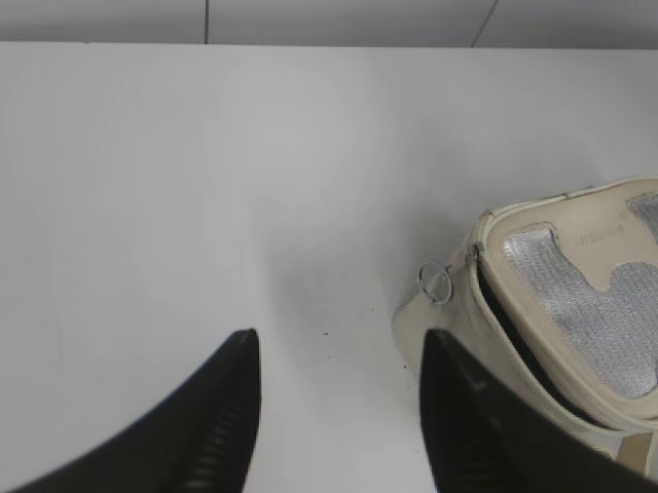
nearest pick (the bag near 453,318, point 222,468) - Point 222,468
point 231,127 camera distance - 20 inches
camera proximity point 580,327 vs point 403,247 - Point 580,327
